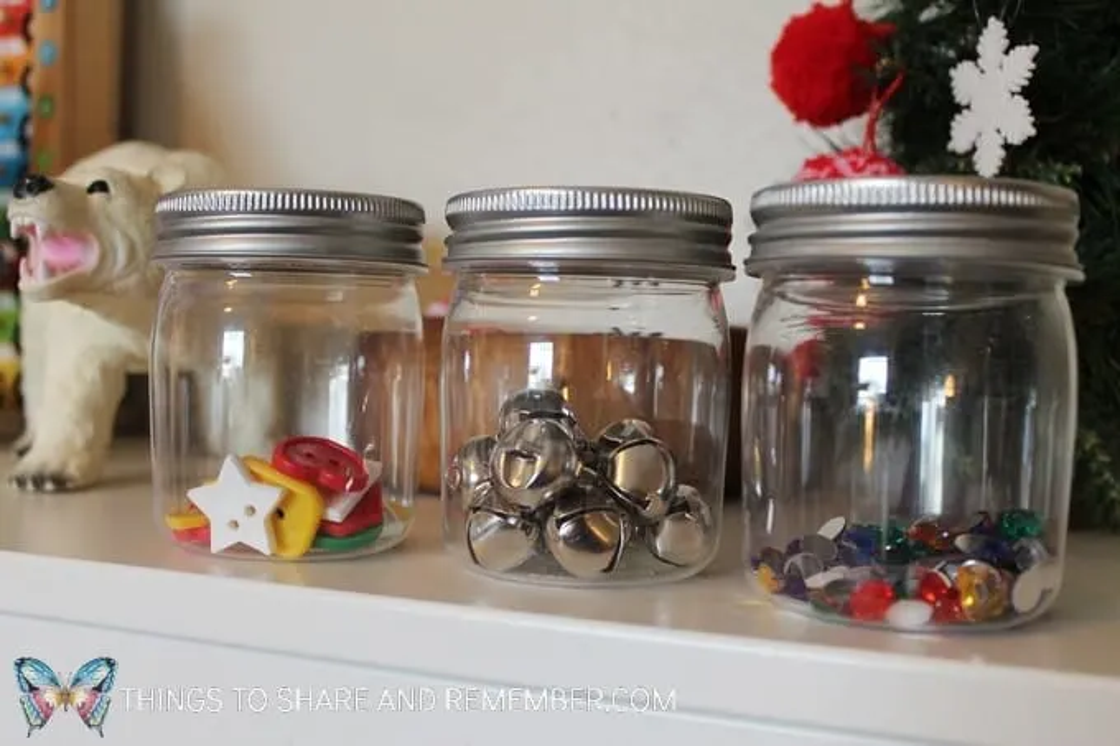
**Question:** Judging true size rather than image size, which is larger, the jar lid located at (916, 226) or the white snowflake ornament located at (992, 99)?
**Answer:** the jar lid

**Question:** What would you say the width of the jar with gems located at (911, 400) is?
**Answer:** 7.7 centimetres

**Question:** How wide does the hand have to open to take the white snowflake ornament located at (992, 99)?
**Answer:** 2.0 centimetres

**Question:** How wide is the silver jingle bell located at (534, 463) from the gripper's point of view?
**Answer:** 2.2 centimetres

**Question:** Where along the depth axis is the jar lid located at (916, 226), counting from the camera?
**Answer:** 40.5 centimetres

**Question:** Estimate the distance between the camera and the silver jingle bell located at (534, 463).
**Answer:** 43.8 centimetres

